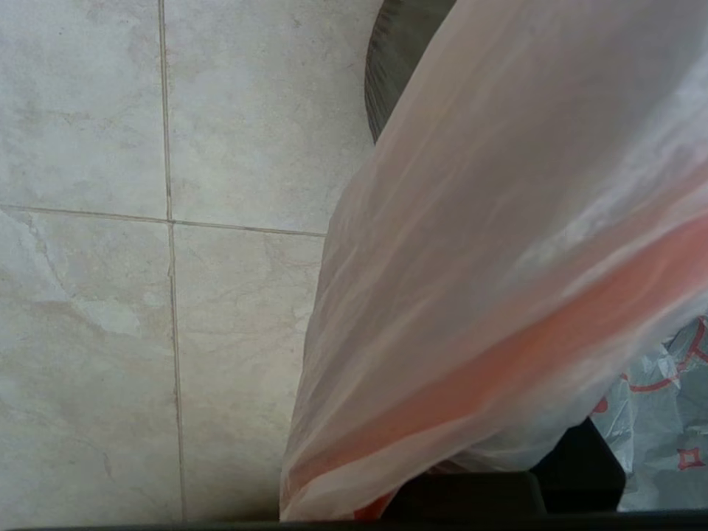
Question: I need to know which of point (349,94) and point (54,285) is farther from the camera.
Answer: point (54,285)

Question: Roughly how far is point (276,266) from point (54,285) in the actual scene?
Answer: 0.162 m

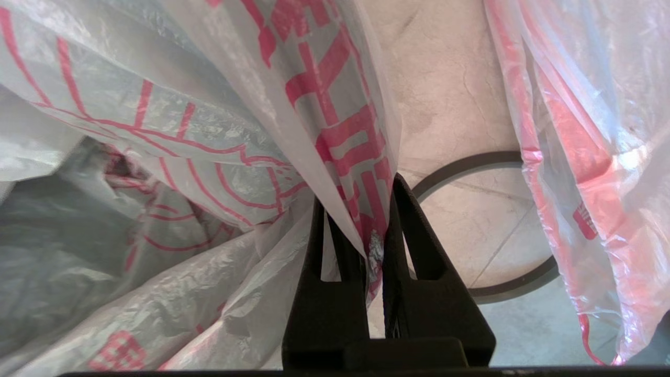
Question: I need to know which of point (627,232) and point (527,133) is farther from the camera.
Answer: point (527,133)

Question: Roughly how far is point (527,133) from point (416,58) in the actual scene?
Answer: 0.128 m

